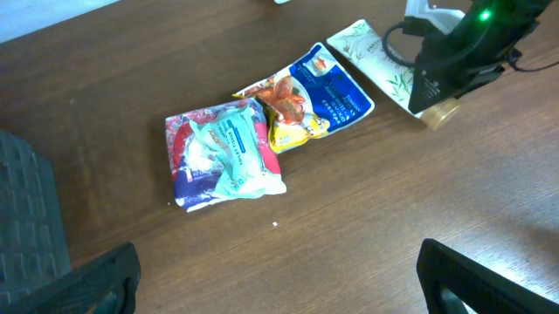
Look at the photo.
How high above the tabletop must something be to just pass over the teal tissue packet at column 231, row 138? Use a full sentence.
The top of the teal tissue packet at column 231, row 138 is 9.6 centimeters above the tabletop.
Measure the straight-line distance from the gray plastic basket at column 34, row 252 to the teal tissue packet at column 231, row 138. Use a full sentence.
The real-world distance between the gray plastic basket at column 34, row 252 and the teal tissue packet at column 231, row 138 is approximately 25.1 centimeters.
